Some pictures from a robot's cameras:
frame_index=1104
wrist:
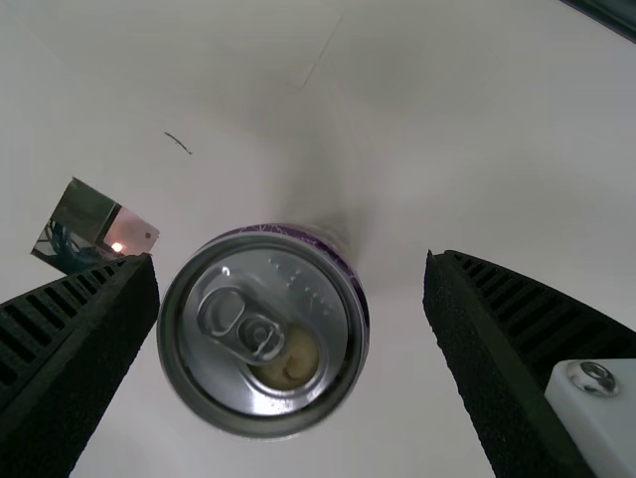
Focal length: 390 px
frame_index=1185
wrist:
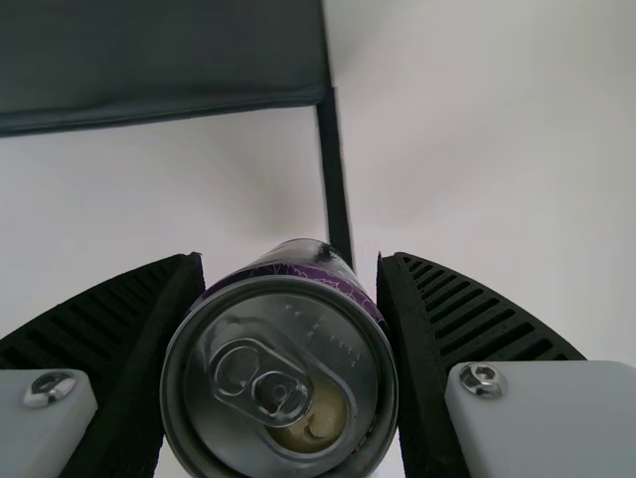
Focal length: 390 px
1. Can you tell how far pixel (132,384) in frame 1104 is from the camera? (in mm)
264 mm.
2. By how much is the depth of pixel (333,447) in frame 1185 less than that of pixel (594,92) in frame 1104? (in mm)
158 mm.
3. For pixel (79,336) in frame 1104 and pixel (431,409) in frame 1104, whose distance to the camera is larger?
Pixel (431,409) in frame 1104.
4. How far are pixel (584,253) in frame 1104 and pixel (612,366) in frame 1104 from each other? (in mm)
218 mm.
